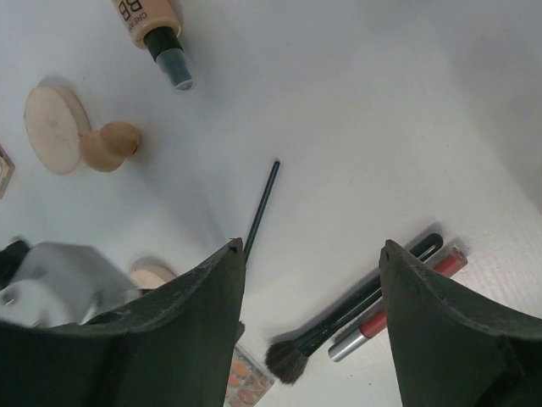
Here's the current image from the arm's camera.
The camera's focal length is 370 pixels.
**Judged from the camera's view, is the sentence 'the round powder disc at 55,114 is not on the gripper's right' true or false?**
true

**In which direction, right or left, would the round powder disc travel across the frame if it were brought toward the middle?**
right

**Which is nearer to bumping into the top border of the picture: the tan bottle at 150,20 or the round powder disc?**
the tan bottle

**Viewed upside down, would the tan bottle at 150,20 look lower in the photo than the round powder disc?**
yes

